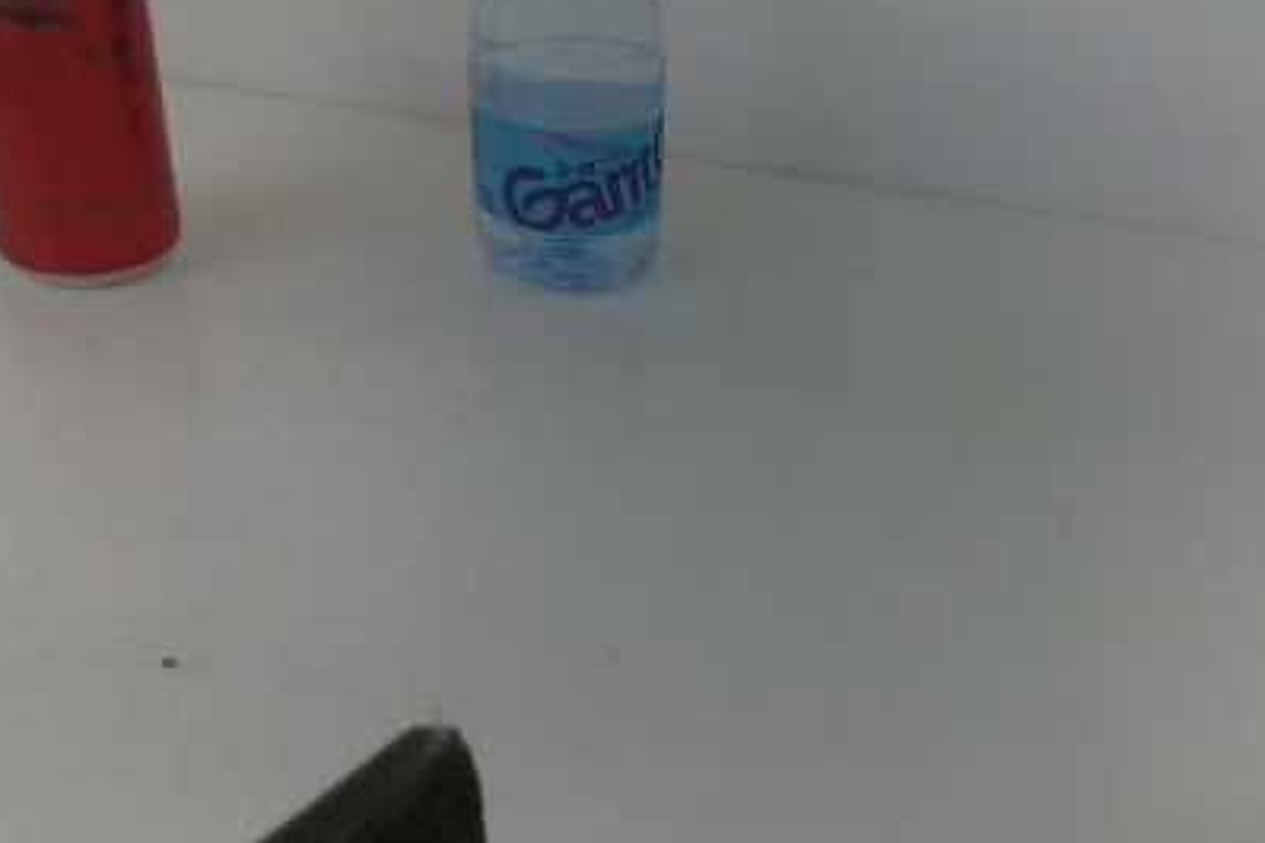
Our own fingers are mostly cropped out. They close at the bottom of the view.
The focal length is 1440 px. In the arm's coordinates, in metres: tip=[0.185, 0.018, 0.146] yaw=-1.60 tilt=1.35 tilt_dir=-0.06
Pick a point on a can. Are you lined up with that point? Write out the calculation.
Can: at (52, 87)
Spot straight below the gripper: below the image
Error right in the image ≈ -0.236 m
Error up in the image ≈ 0.337 m
Image right, in the arm's axes = (cos(yaw), sin(yaw)) = (cos(-1.60), sin(-1.60)) = (-0.029, -1.000)
Image up, in the arm's axes = (-sin(yaw), cos(yaw)) = (1.000, -0.029)
Move = error right × image right + error up × image up = -0.236 × (-0.029, -1.000) + 0.337 × (1.000, -0.029) = (0.344, 0.226) m
Target = tip + move = (0.185, 0.018) + (0.344, 0.226) = (0.529, 0.244) m
Distance to move = √(0.344² + 0.226²) = 0.412 m
Lined up (within 0.02 m)? 0.412 ≥ 0.02, so no
